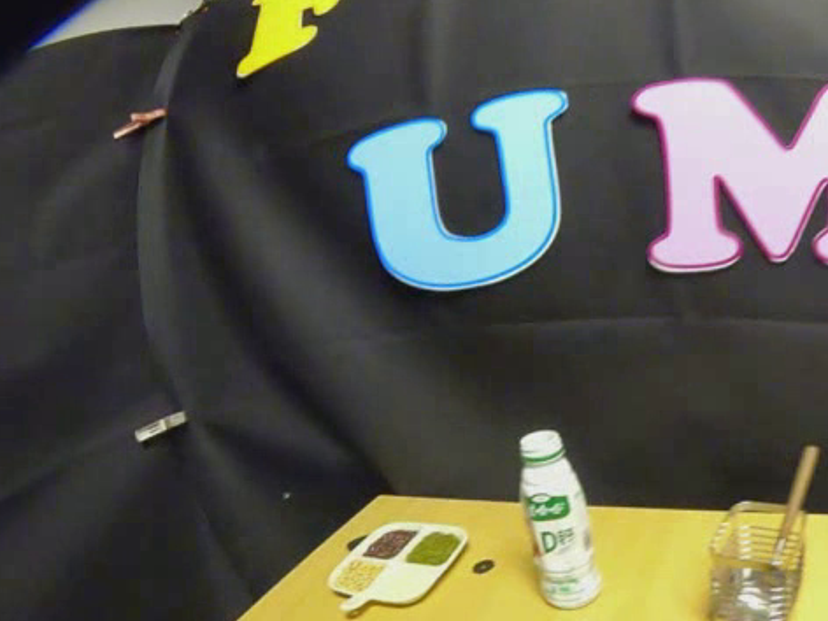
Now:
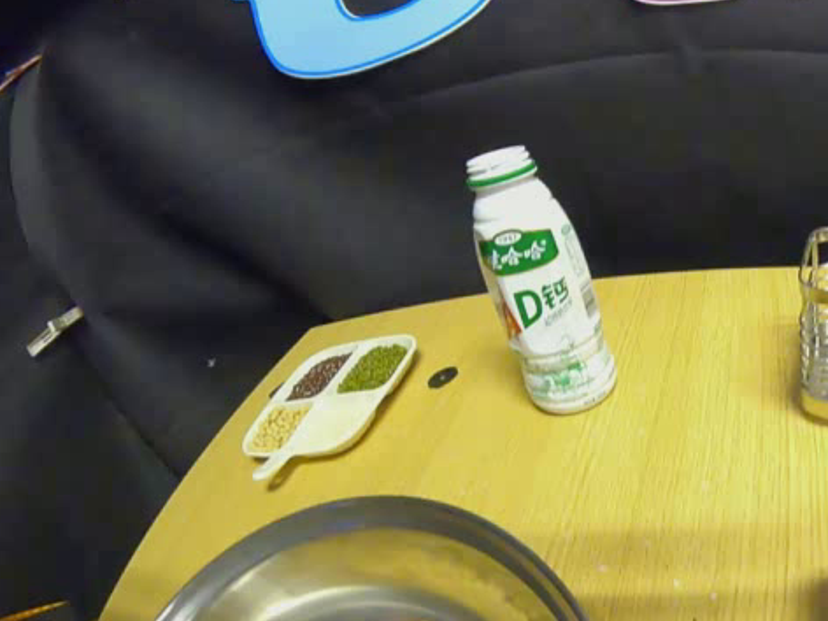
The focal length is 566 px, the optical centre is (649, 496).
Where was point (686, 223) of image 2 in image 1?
[674, 465]
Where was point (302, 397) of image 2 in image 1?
[378, 556]
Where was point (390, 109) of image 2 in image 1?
[463, 330]
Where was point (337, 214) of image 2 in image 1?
[415, 413]
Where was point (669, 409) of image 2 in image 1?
[629, 613]
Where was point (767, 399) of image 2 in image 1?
[693, 614]
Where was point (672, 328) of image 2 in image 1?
[645, 554]
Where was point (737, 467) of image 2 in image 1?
out of view
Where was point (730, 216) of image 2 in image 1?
[707, 462]
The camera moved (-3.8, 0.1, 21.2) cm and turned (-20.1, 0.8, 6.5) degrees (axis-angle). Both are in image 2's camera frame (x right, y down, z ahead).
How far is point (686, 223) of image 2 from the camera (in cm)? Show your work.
Same point in image 1: (674, 465)
Lens distortion: too large to triangulate
Depth by eye ≈ 55.3 cm
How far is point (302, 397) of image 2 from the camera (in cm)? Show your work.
Same point in image 1: (378, 556)
Lens distortion: too large to triangulate
Depth by eye ≈ 46.7 cm
